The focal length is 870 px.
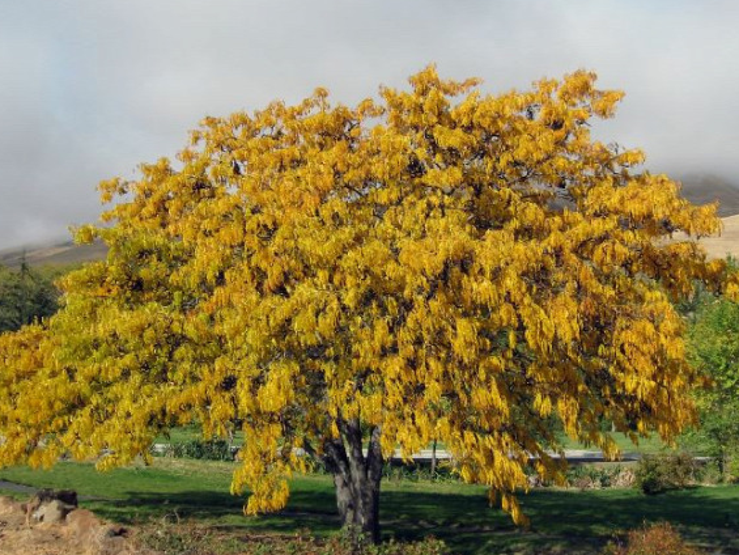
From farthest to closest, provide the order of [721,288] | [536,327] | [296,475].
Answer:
[296,475] → [721,288] → [536,327]

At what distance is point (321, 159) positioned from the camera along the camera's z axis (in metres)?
21.4

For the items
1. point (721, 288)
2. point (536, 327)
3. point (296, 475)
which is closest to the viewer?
point (536, 327)

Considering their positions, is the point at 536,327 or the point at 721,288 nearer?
the point at 536,327

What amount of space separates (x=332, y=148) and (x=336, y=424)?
6.90 meters

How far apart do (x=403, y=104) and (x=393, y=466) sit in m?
32.0

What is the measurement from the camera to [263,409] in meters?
17.0

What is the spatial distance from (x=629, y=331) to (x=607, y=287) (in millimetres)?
1070

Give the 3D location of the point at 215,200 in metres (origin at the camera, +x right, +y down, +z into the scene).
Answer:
(-3.81, -1.89, 21.48)

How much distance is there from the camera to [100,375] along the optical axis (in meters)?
19.9

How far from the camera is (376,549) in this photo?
1745 centimetres

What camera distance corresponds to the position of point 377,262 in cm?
1763

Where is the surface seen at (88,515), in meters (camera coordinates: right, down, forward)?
(-7.73, 6.53, 23.83)

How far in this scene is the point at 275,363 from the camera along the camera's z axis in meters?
18.0

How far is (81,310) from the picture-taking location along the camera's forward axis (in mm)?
20568

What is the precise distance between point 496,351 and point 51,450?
1144cm

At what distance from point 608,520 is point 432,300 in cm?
1840

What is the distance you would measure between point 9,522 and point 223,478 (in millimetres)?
19682

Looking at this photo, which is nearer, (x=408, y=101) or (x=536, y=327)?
(x=536, y=327)

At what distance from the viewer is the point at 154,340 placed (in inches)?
760

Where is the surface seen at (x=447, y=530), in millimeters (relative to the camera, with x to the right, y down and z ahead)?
(2594, 8370, 28775)

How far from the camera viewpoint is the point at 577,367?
2017cm

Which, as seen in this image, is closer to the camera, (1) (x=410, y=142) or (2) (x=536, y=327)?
(2) (x=536, y=327)
